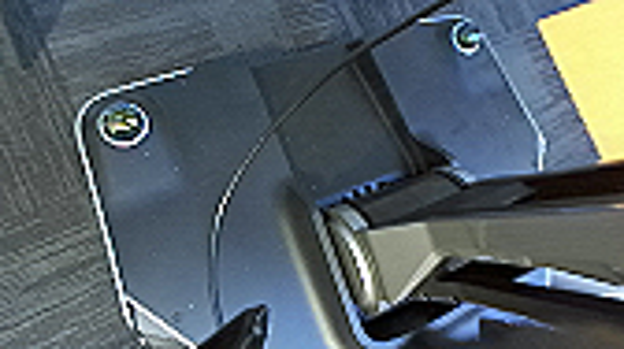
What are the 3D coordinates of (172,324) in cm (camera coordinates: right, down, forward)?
(-14.3, 15.0, 35.1)

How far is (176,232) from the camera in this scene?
0.373 meters

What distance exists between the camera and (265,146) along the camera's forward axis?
1.373 feet

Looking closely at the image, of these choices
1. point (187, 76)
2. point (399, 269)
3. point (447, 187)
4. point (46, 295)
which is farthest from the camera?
point (46, 295)

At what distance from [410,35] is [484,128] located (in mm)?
183

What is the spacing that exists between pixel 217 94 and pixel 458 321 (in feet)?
1.328

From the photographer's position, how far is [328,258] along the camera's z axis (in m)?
0.363

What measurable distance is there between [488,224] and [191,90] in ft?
1.208

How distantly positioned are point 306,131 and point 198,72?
0.162 m

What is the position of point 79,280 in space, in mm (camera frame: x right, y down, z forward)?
(-408, 173, 593)

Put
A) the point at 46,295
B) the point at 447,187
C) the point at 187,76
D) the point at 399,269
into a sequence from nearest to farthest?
the point at 399,269, the point at 447,187, the point at 187,76, the point at 46,295

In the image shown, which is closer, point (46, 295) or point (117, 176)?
point (117, 176)

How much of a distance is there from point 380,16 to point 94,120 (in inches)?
28.65

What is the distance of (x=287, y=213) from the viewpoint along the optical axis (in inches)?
15.57

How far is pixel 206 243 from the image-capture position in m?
0.375

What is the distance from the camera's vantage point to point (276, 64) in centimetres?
50.6

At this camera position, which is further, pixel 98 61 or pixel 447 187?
pixel 98 61

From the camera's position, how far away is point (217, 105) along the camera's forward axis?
0.423 m

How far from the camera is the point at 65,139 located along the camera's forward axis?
61.5 cm

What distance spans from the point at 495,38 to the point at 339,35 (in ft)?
1.605

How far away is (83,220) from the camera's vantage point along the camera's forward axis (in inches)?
23.88

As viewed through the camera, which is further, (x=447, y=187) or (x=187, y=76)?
(x=187, y=76)

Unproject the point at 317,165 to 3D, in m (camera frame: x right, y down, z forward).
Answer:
(0.013, -0.025, 0.453)
